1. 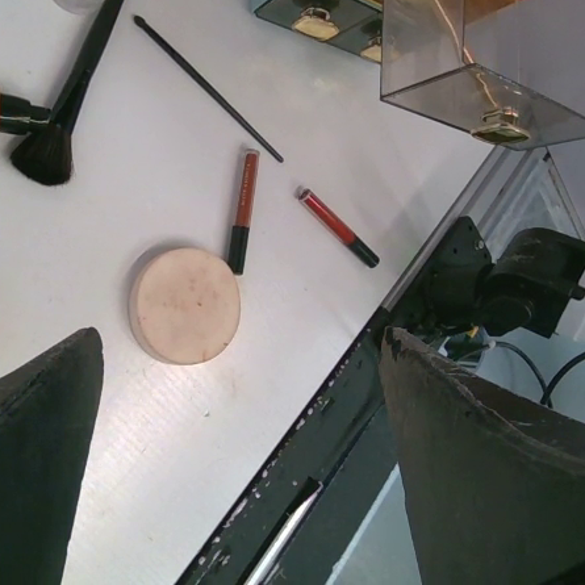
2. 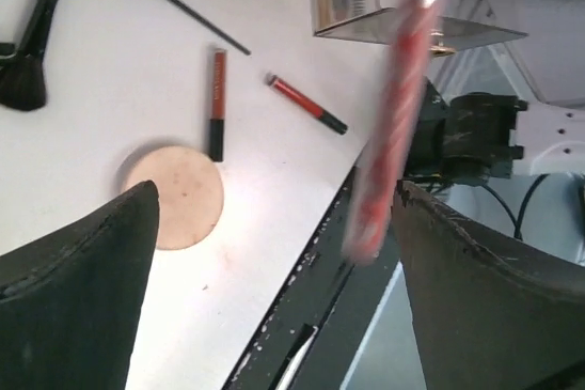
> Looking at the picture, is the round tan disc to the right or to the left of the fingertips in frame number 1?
Left.
